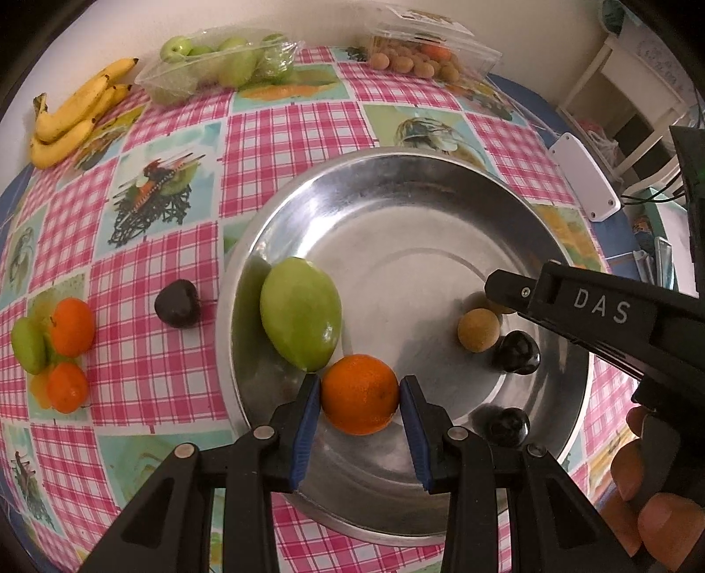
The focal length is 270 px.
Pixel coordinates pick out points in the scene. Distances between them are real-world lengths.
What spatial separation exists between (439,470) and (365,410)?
48 mm

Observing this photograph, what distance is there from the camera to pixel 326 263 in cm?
15.7

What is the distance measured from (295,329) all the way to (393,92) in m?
0.268

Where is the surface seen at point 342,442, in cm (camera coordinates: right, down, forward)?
(-0.8, 7.1, 13.2)

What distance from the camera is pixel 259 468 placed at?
59mm

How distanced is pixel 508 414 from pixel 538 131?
0.377 metres

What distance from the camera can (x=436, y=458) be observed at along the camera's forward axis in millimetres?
67

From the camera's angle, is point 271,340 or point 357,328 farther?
point 357,328

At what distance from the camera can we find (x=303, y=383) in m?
0.105

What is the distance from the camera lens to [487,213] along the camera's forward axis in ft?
0.568

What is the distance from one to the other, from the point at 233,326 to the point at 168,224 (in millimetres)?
110

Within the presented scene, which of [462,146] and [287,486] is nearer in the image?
[287,486]

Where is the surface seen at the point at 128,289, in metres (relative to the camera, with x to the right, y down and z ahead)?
(-0.154, -0.014, 0.134)

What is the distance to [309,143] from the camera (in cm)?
18.2

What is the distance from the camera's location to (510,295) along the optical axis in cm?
12.5

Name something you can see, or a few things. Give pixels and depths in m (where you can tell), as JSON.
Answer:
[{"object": "clear longan box", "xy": [423, 49]}, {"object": "small green fruit", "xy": [27, 346]}, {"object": "wide steel bowl", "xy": [397, 152], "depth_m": 0.149}, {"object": "large green fruit", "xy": [302, 333], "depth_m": 0.115}, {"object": "orange tangerine", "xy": [359, 397], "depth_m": 0.107}, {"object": "loose cherry", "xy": [179, 304], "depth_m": 0.122}]

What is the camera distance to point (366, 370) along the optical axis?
0.114 metres
